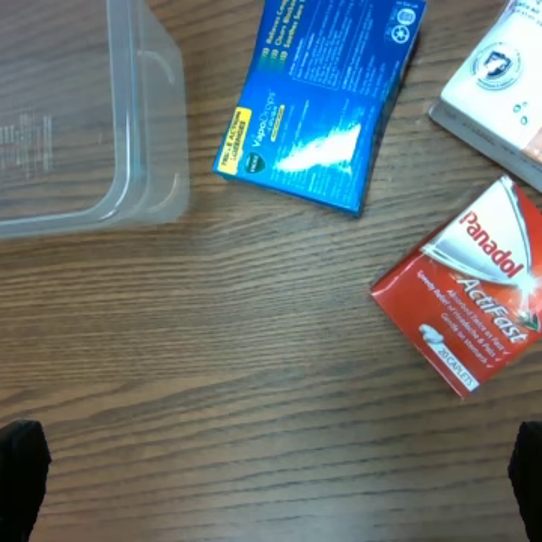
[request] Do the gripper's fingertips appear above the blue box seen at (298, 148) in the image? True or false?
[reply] False.
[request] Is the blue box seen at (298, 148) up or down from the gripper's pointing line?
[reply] up
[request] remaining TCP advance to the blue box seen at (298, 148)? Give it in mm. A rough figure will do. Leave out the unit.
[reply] 181
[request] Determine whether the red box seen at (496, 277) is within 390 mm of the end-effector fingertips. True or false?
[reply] True.
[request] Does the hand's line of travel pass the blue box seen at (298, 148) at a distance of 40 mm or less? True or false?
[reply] True.
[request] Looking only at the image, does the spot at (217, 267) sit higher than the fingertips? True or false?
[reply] True.
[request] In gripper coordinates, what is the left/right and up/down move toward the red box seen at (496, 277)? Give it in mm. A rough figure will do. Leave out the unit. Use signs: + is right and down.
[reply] 107, 30
